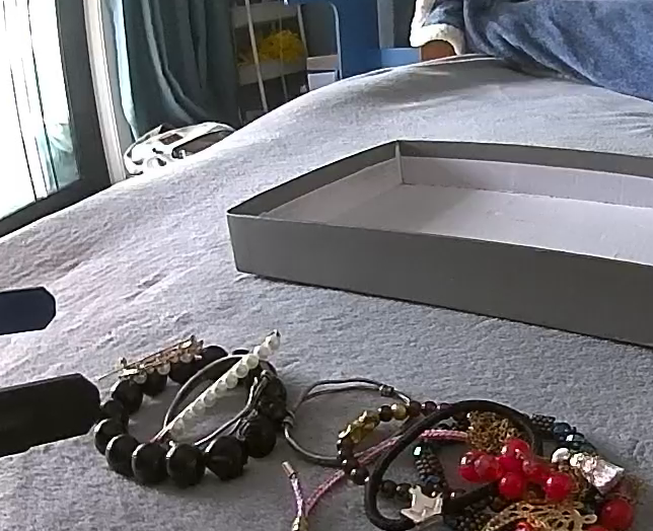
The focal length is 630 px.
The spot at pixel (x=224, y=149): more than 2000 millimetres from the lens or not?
No
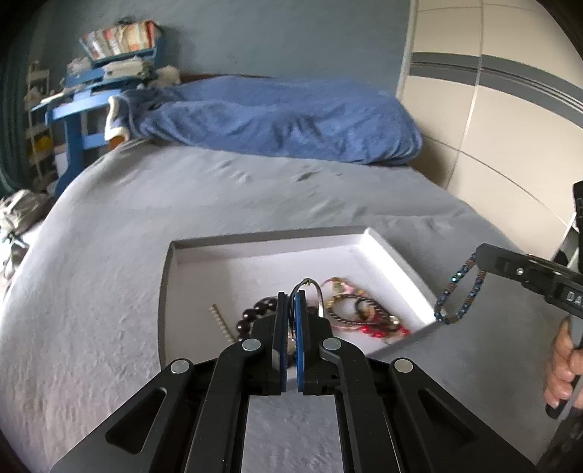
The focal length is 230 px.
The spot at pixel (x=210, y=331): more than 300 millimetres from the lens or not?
No
